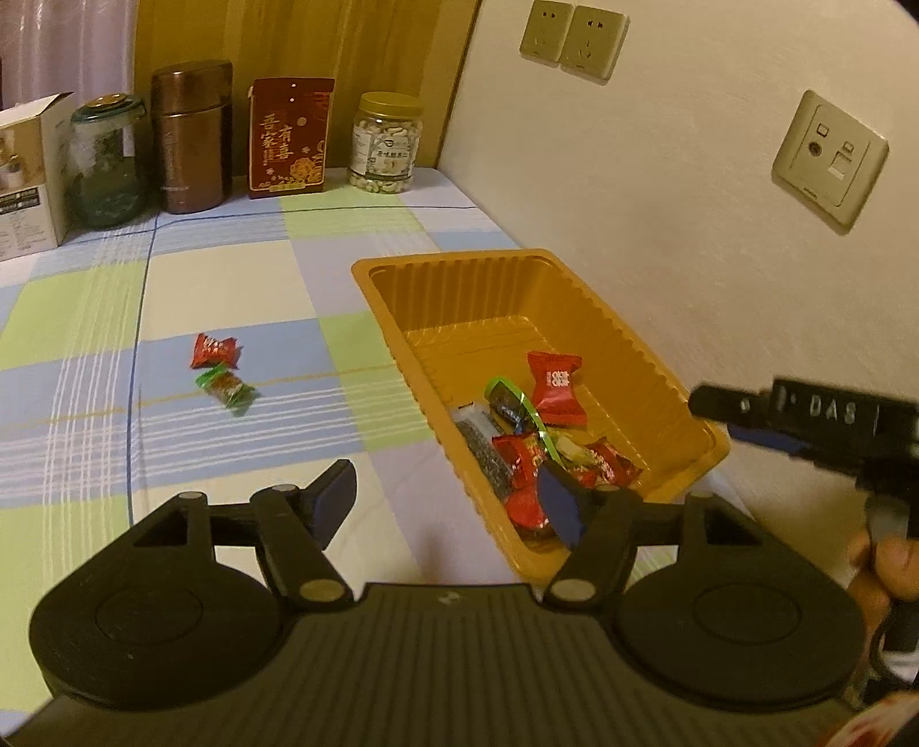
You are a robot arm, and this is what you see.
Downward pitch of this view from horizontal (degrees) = 44 deg
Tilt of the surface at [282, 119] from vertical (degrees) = 0 deg
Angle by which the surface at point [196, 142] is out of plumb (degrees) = 3 deg
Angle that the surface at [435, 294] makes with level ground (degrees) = 75 deg
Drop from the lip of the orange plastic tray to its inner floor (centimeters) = 6.4 centimetres
